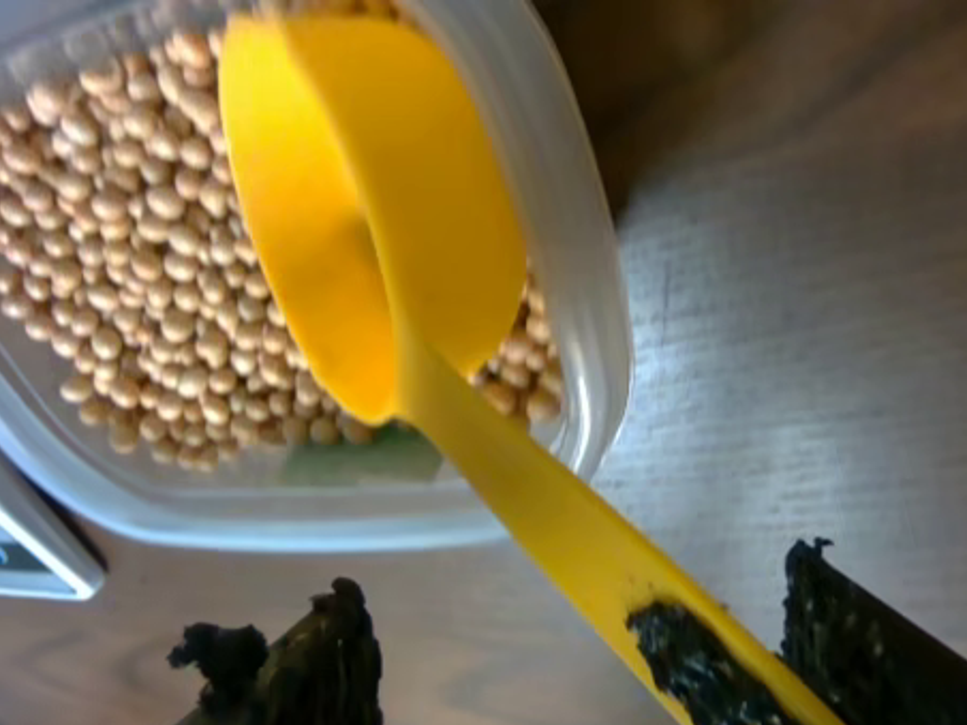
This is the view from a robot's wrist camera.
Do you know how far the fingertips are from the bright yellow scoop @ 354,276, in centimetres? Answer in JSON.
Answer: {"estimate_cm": 8}
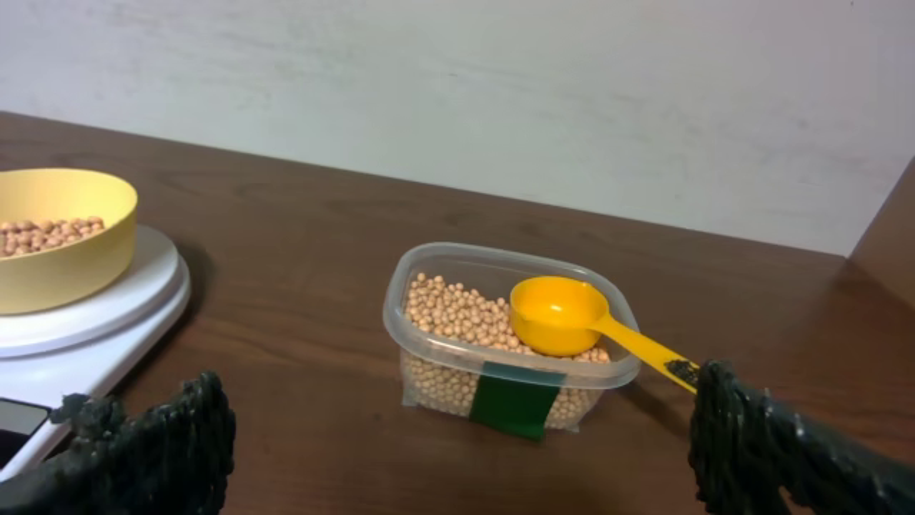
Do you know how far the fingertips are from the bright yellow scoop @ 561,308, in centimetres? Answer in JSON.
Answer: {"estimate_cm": 24}
